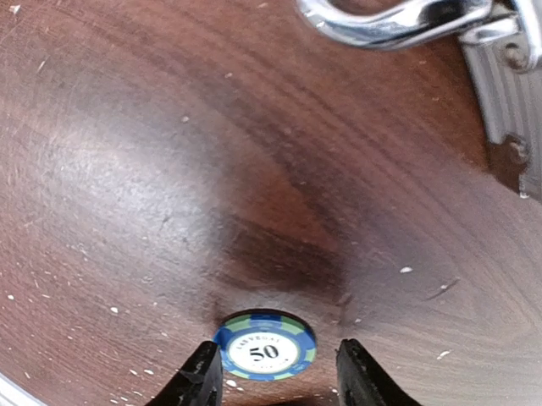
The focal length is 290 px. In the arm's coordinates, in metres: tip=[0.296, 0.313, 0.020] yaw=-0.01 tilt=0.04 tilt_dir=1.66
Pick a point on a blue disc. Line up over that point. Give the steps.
Blue disc: at (266, 346)
Where the gripper would land: (278, 345)
Gap right in the image ≈ -0.004 m
Gap up in the image ≈ 0.000 m
Image right, in the arm's axes = (cos(yaw), sin(yaw)) = (cos(-0.01), sin(-0.01)) = (1.000, -0.010)
Image up, in the arm's axes = (-sin(yaw), cos(yaw)) = (0.010, 1.000)
Move = gap right × image right + gap up × image up = -0.004 × (1.000, -0.010) + 0.000 × (0.010, 1.000) = (-0.004, 0.000) m
Target = tip + move = (0.296, 0.313) + (-0.004, 0.000) = (0.292, 0.313) m
Distance to move = √((-0.004)² + 0.000²) = 0.004 m
Already lined up (within 0.02 m)? 0.004 < 0.02, so yes
